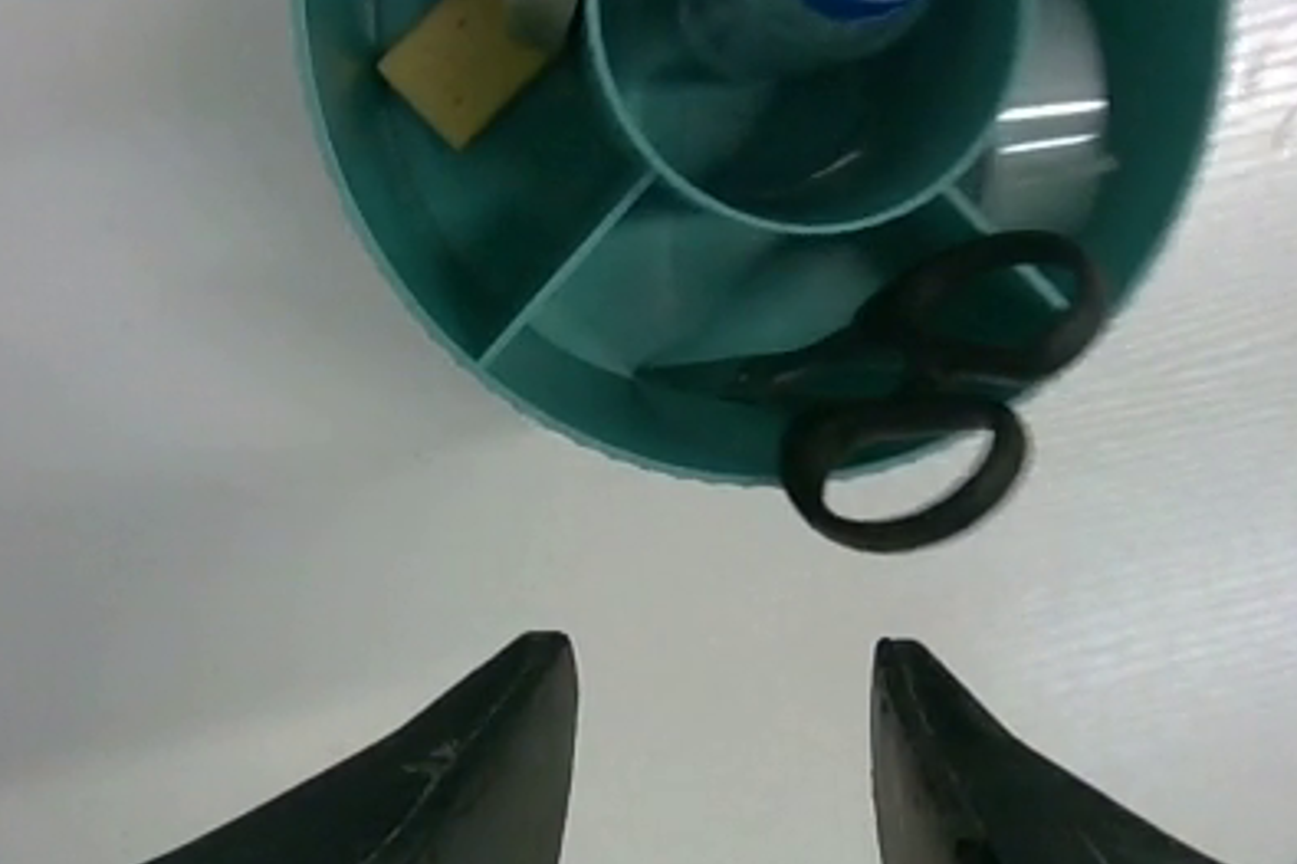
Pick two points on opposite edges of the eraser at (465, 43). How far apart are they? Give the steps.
Actual size ≈ 2.1 cm
Edge pixels: (433, 11), (516, 94)
Size in pixels = √((516 − 433)² + (94 − 11)²) = 117 px
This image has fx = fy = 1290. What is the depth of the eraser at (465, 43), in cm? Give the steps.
Depth = focal length × actual size / size in pixels = 1290 × 2.1 / 117 = 23.2 cm
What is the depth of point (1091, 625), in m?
0.34
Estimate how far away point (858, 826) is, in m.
0.35
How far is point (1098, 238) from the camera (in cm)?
22.9
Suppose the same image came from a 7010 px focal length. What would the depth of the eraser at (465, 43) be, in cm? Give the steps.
Depth = focal length × actual size / size in pixels = 7010 × 2.1 / 117 = 125.8 cm
